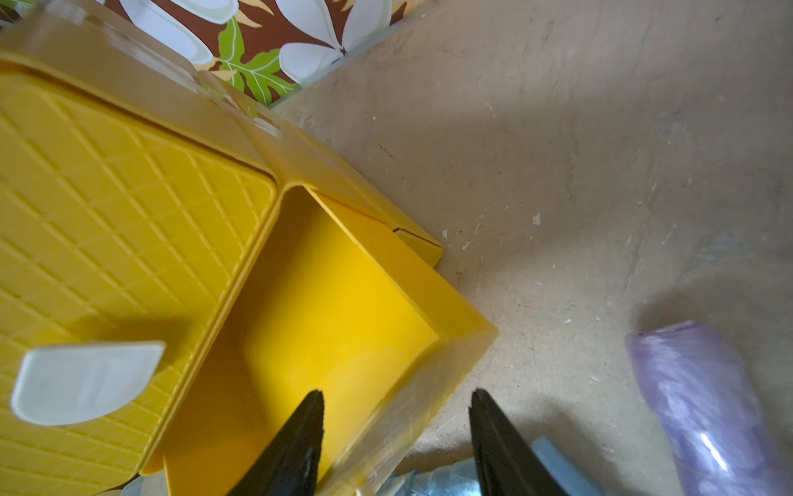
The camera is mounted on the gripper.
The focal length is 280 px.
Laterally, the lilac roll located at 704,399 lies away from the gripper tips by 128 mm right.
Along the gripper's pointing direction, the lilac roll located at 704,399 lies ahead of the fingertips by 16 mm.
